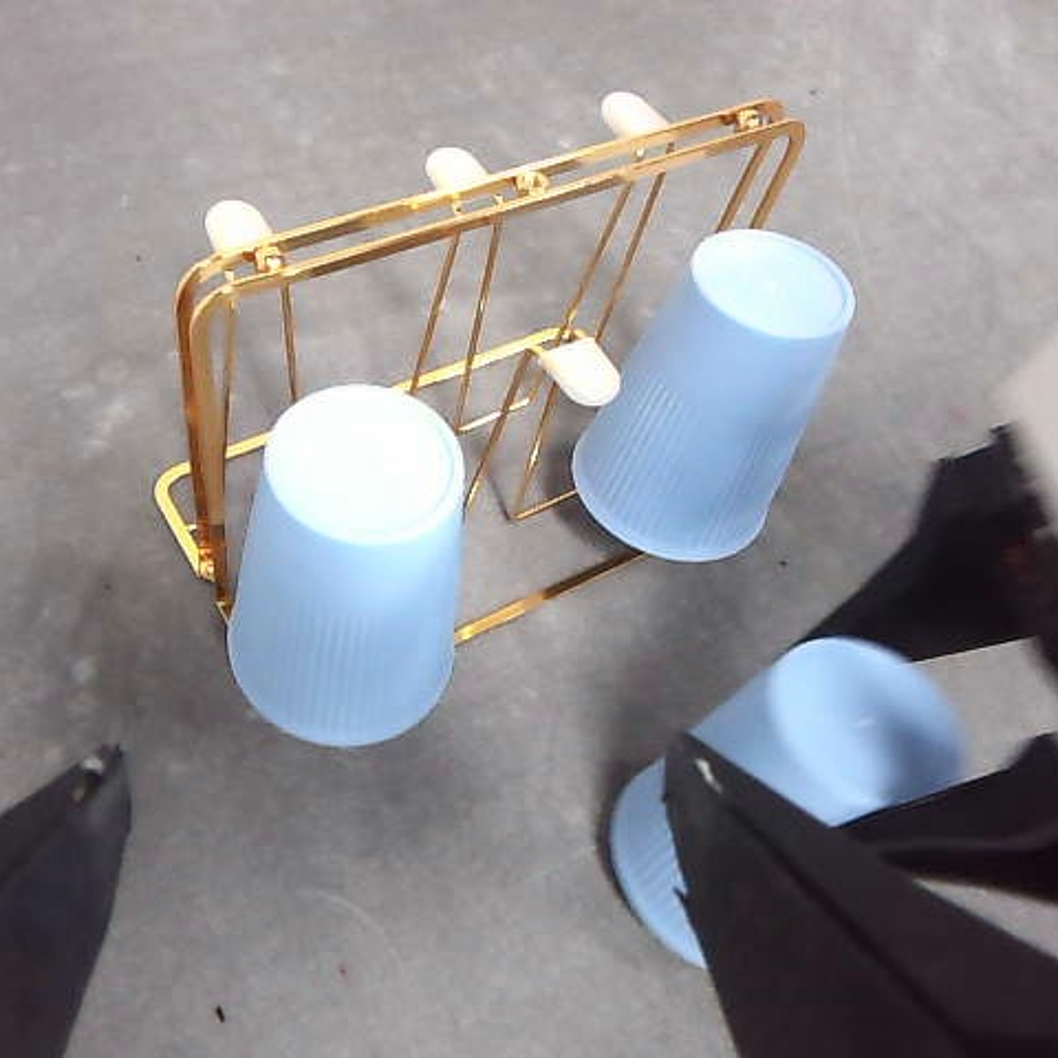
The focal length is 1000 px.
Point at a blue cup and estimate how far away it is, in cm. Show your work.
Pixel: (684, 457)
Edge pixels: (641, 550), (778, 234)
Size in pixels = √((778 − 641)² + (550 − 234)²) = 344 px
Physical size ≈ 12.8 cm
Distance = focal length × physical size / size in pixels = 1000 × 12.8 / 344 = 37.2 cm
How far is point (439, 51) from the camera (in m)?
0.631
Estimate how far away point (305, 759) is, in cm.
39.0
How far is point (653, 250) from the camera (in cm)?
56.8
